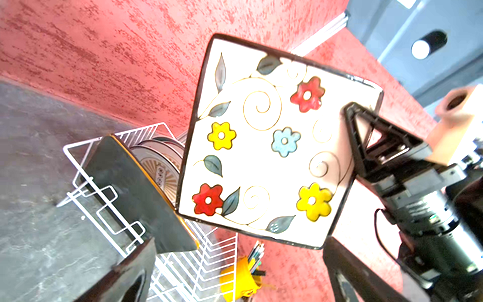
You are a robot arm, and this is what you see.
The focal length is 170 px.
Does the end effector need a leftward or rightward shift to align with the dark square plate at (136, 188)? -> Left
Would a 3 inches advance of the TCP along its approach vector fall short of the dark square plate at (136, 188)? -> Yes
